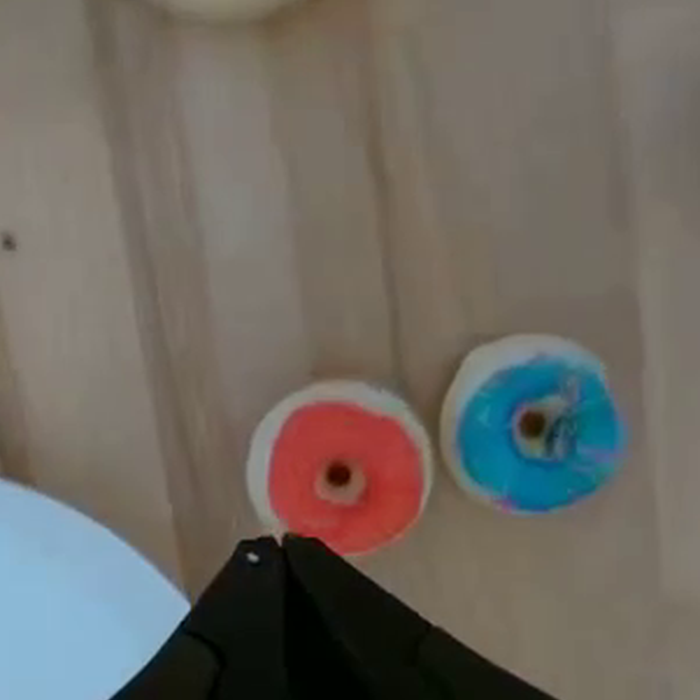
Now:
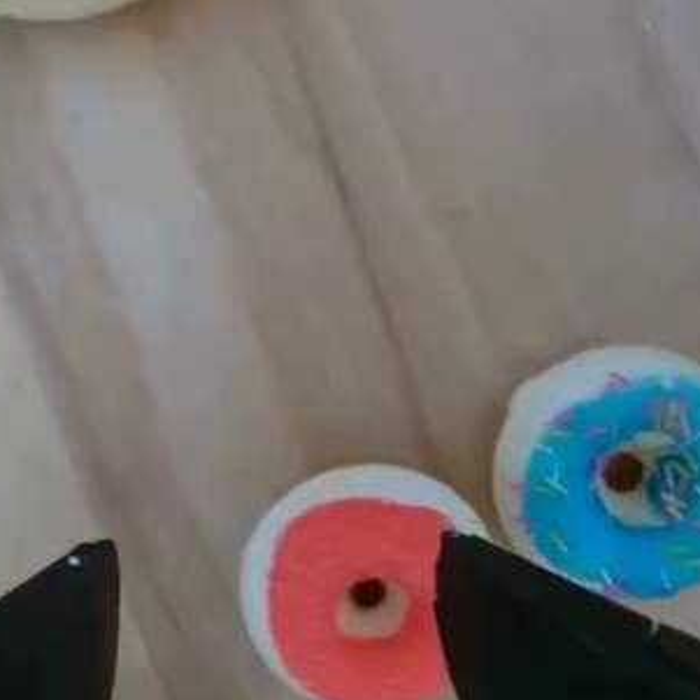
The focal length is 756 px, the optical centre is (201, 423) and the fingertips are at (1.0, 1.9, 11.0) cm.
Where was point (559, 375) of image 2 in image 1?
[502, 346]
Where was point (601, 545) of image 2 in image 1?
[507, 468]
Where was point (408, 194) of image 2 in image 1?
[422, 194]
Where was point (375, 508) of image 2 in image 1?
[357, 413]
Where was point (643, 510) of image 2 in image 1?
[539, 449]
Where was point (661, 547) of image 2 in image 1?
[545, 476]
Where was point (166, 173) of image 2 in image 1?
[255, 143]
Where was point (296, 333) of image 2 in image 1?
[324, 279]
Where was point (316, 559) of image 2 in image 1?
[309, 441]
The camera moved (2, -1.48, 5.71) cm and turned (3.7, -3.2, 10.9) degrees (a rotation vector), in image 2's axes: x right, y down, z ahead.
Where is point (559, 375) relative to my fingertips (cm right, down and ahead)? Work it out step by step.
In image 1: (502, 346)
Lens distortion: small
Without the rotation = (502, 346) rotated by (-3.7, 3.2, -10.9) degrees = (534, 333)
Shift in y = 333 - 375 = -42 px
Pixels from centre = 333 - 423 = -90 px
Depth = (focal length × move down - pixels from centre × move ahead) / shift = (756 × (-1.48) - (-90) × 5.71) / (-42) = (-1118.88 - (-513.9)) / (-42) = -604.98 / (-42) = 14.4 cm
Right of the camera = (x - centre x) × depth / focal length = (559 - 201) × 14.4 / 756 = 6.8 cm
Down from the camera = (y - centre y) × depth / focal length = (375 - 423) × 14.4 / 756 = -0.9 cm
Offset = (right, down, depth) - fingertips = (6.8, -0.9, 14.4) - (1.0, 1.9, 11.0) = (5.8, -2.8, 3.4) cm
Between the fingers? no
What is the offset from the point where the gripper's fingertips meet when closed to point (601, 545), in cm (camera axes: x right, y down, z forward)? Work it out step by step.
In image 1: (507, 468)
Lens distortion: small
Without the rotation = (507, 468) rotated by (-3.7, 3.2, -10.9) degrees = (566, 454)
Shift in y = 454 - 545 = -91 px
Pixels from centre = 454 - 423 = 31 px
Depth = (focal length × move down - pixels from centre × move ahead) / shift = (756 × (-1.48) - 31 × 5.71) / (-91) = (-1118.88 - 177.01) / (-91) = -1295.89 / (-91) = 14.2 cm
Right of the camera = (x - centre x) × depth / focal length = (601 - 201) × 14.2 / 756 = 7.5 cm
Down from the camera = (y - centre y) × depth / focal length = (545 - 423) × 14.2 / 756 = 2.3 cm
Offset = (right, down, depth) - fingertips = (7.5, 2.3, 14.2) - (1.0, 1.9, 11.0) = (6.5, 0.4, 3.2) cm
Between the fingers? no
